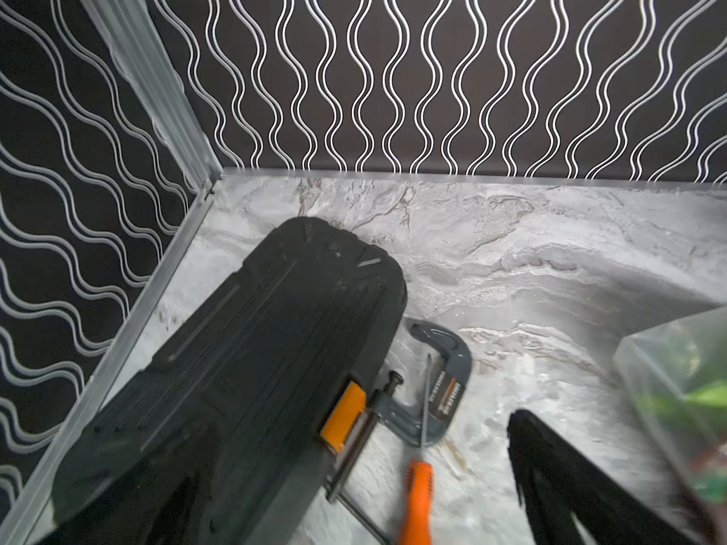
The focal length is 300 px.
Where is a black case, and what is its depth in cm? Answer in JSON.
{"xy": [242, 354], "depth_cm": 21.6}
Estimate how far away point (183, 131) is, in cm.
43.3
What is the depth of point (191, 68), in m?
0.40
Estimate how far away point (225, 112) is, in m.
0.44
